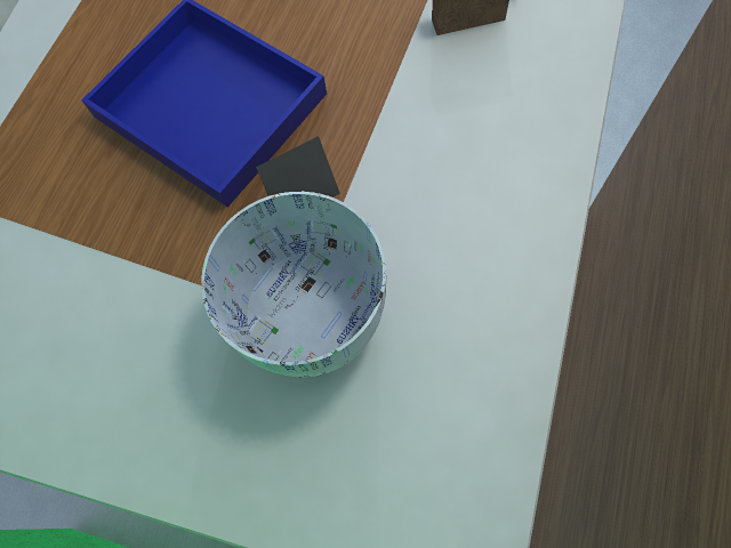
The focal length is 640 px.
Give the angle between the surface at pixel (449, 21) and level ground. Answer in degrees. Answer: 90
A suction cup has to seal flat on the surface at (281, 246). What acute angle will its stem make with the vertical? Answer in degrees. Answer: 75
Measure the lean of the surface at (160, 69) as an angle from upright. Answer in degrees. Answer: 90
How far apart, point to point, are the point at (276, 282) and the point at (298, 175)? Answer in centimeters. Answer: 10.1
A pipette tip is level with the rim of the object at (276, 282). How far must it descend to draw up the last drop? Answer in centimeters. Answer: 9.0
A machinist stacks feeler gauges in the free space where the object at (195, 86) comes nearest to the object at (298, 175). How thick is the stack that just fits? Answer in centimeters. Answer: 2.8
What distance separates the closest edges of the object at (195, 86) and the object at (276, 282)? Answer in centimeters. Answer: 6.8
